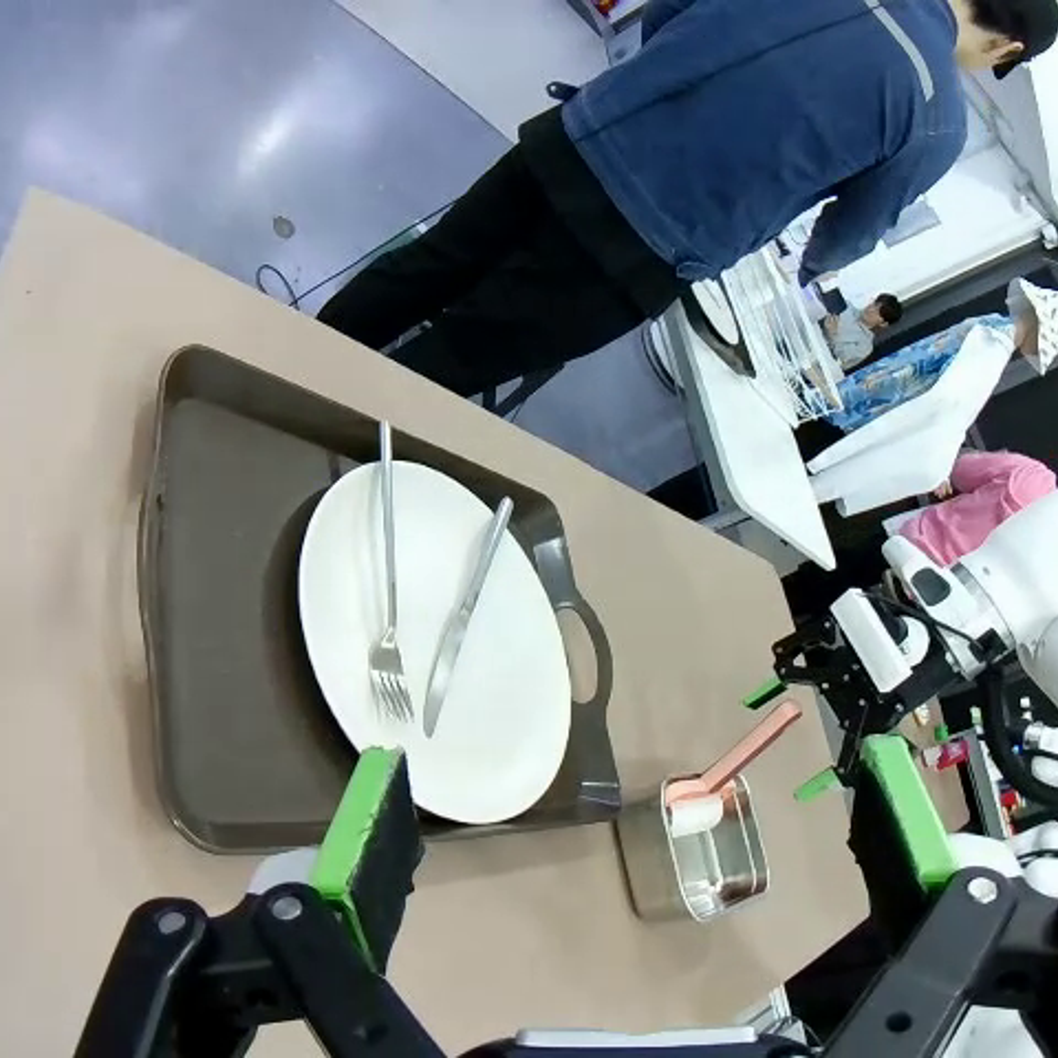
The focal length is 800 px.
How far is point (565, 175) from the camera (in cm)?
109.4
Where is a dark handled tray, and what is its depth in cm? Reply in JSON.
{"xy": [256, 759], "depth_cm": 38.3}
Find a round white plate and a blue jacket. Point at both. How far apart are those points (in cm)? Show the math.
Round white plate: at (490, 759), depth ~ 52.4 cm
Blue jacket: at (754, 109), depth ~ 99.1 cm
Offset in the image plane ~ 79.4 cm
Depth offset = 99.1 - 52.4 = 46.7 cm
Straight-line distance = sqrt(offset in the image plane**2 + depth offset**2) = sqrt(79.4**2 + 46.7**2) = 92.1 cm
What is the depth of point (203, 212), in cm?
156.8
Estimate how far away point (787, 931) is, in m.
0.836
